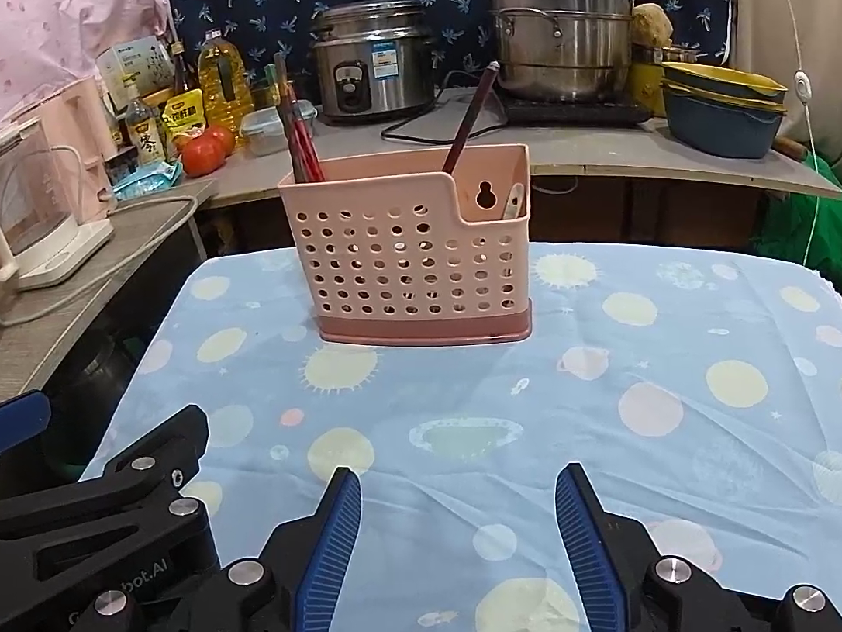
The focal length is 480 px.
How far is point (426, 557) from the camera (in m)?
0.26
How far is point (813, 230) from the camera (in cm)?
72.8
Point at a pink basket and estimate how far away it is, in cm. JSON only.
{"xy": [409, 253], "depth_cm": 35.1}
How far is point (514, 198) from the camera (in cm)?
37.0
